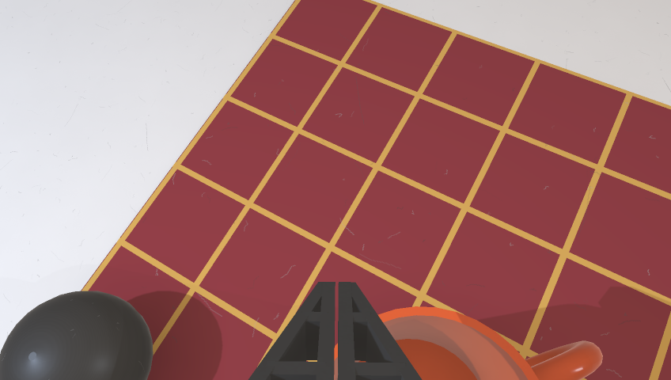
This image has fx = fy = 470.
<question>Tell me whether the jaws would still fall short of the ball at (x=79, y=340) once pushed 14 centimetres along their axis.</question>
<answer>Nope.</answer>
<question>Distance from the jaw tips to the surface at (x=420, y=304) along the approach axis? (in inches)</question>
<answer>Roughly 4.2 inches.</answer>
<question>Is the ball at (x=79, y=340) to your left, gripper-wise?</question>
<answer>Yep.</answer>
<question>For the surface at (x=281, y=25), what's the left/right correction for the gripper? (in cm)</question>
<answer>4.2 centimetres to the left.</answer>
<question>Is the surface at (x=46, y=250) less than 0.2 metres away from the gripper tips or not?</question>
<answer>Nope.</answer>
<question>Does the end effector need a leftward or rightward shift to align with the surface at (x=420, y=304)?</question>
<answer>Right.</answer>
